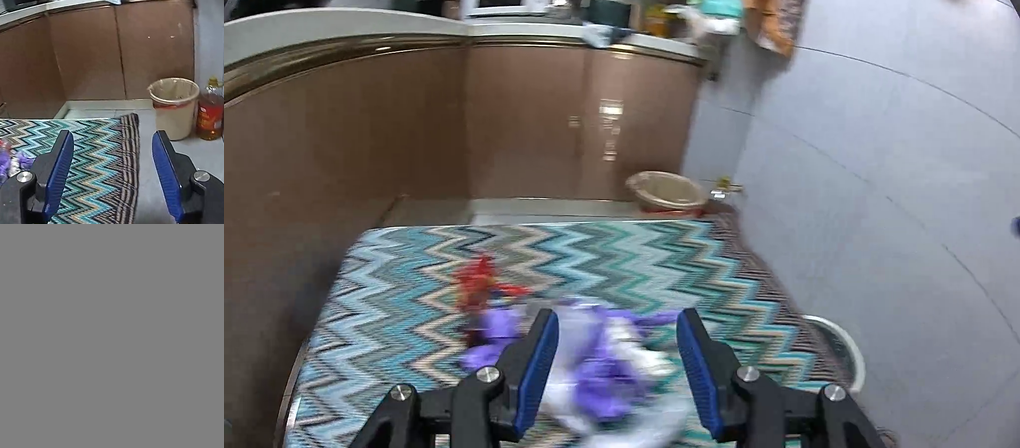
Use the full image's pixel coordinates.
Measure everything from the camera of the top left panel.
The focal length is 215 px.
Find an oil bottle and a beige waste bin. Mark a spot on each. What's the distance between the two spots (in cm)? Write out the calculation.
Oil bottle: pixel (212, 114), depth ≈ 103.1 cm
Beige waste bin: pixel (174, 107), depth ≈ 103.0 cm
Gap in the image plane ≈ 22.2 cm
Depth gap = 103.1 - 103.0 = 0.1 cm
Distance = √(gap in the image plane² + depth gap²) = √(22.2² + 0.1²) = 22.2 cm
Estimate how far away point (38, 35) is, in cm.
123.0
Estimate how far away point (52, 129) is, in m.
0.593
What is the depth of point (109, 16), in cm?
125.4
